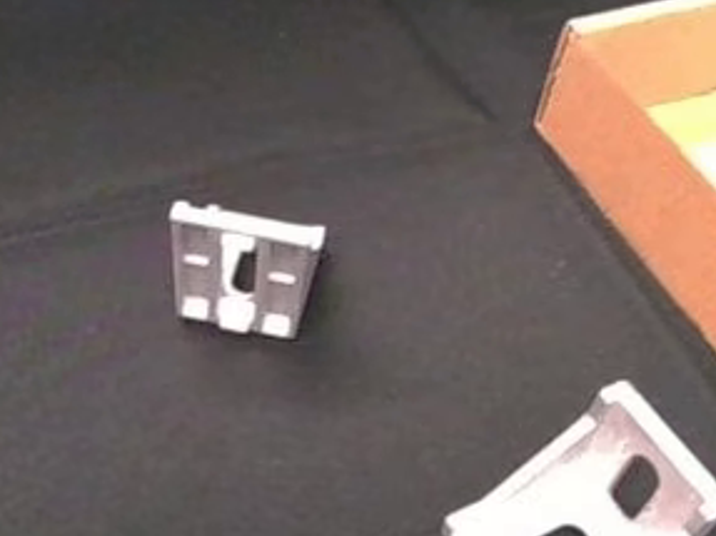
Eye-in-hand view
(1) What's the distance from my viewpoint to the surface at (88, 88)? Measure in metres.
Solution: Roughly 0.327 metres
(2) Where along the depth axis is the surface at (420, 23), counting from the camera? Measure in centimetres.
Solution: Roughly 37.1 centimetres
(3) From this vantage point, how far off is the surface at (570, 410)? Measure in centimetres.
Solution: Roughly 26.8 centimetres
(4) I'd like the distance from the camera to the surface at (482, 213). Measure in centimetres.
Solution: Roughly 31.1 centimetres
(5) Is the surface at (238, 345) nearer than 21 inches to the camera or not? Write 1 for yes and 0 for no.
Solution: 1
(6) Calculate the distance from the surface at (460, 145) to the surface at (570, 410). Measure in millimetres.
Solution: Roughly 102 millimetres
